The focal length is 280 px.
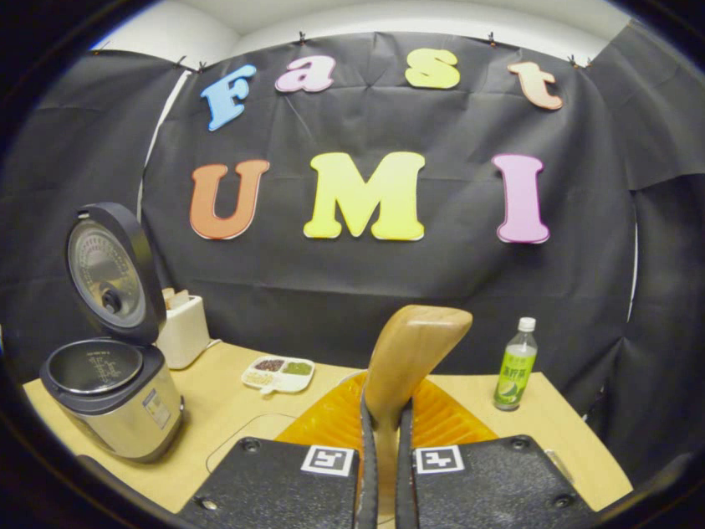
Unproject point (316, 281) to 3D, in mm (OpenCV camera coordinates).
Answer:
(-104, 56, 772)

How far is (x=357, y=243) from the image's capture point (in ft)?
2.48

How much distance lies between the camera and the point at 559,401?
366mm

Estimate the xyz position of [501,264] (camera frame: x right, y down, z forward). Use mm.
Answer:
(408, 0, 661)

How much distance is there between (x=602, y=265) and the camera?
1.806 feet

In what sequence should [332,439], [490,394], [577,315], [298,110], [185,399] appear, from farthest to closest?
[298,110], [577,315], [490,394], [185,399], [332,439]

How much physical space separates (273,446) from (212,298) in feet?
2.86

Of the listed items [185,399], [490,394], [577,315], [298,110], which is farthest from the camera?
[298,110]

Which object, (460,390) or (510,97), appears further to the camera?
(510,97)

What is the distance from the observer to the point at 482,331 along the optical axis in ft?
2.26

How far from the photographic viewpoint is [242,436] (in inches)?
12.96

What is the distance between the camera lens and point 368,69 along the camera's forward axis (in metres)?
0.70

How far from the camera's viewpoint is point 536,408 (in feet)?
1.21

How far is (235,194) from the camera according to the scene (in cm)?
80.5

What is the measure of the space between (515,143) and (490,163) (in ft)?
0.42

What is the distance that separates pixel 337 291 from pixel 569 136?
94.7 cm

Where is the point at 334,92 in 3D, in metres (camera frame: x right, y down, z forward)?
(-0.079, -0.655, 0.731)

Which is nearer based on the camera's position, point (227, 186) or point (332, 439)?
point (332, 439)

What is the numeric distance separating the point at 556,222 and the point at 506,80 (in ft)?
1.99

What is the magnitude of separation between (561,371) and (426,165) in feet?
2.80

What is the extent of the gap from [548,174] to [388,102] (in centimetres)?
55.8

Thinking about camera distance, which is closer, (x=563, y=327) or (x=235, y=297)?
(x=563, y=327)

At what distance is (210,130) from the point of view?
80.3 cm
